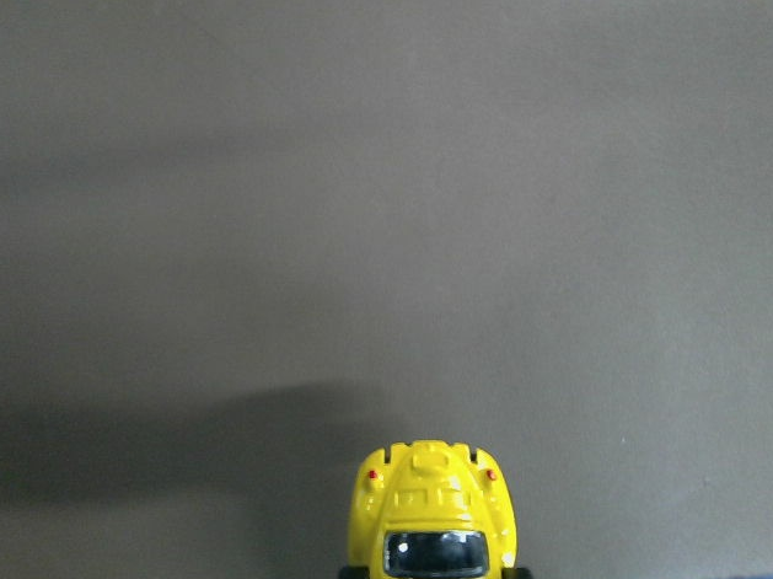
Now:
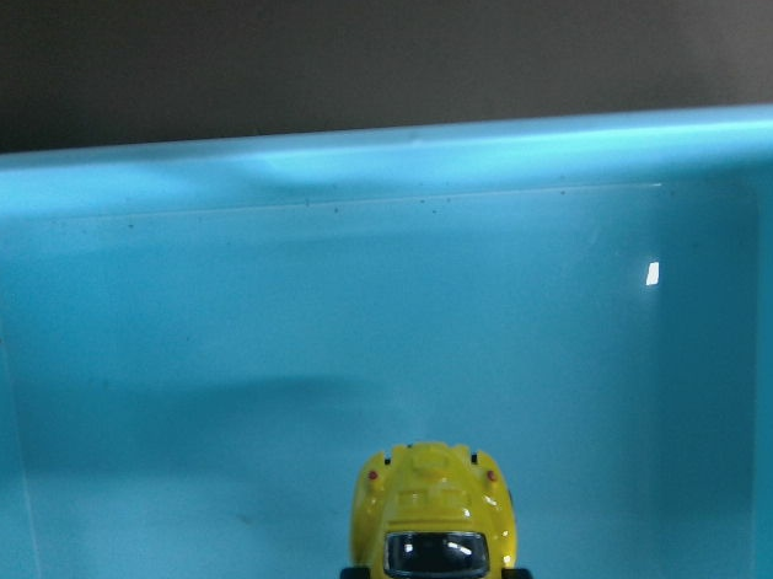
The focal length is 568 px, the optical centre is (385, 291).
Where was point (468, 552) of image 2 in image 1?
moved
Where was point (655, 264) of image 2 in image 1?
out of view
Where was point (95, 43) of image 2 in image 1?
out of view
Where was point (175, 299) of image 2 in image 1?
out of view
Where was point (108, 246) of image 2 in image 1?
out of view
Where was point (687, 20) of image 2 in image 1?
out of view
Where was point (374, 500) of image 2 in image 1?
moved
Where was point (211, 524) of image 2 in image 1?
out of view
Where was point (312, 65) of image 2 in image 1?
out of view
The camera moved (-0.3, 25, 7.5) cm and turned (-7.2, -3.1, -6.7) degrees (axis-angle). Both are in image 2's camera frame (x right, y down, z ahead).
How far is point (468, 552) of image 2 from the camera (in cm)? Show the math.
Same point in image 1: it moved, so can't triangulate
Estimated depth ≈ 12.4 cm
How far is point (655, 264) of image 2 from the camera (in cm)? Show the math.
Same point in image 1: out of view, so can't triangulate
Estimated depth ≈ 20.3 cm
